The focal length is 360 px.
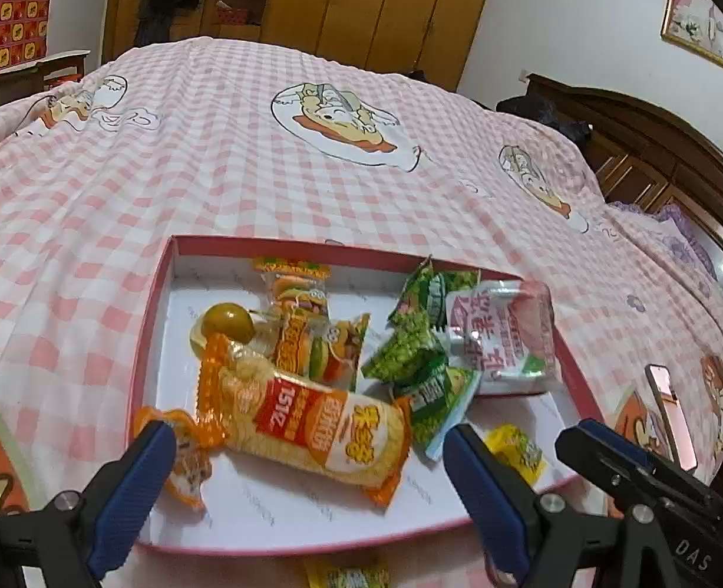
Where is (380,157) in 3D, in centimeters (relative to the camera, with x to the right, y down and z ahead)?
(3.5, -22.1, 55.5)

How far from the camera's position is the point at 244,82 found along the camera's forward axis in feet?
1.967

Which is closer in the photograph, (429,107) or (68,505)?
(68,505)

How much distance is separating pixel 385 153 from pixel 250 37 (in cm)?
254.4

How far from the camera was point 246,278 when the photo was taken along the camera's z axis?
0.222 metres

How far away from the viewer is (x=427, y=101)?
827 mm

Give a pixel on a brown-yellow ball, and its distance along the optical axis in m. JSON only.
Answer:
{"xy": [228, 321], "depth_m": 0.178}

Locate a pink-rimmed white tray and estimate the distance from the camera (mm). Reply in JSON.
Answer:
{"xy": [149, 348], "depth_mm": 147}

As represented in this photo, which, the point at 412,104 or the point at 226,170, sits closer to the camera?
the point at 226,170

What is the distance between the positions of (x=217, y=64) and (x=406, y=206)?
54.8cm

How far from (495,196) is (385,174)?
24.5cm

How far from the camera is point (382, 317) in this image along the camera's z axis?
0.787 feet

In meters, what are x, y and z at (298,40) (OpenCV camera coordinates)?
(-0.382, -1.898, 2.180)

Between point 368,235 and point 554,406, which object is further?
point 368,235

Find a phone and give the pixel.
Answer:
[667, 413]

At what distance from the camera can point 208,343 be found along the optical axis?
0.159 m

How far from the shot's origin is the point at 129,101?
0.450m

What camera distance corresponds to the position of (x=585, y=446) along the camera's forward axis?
0.136 metres

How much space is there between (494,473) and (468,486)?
0.012 meters

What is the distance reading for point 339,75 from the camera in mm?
765
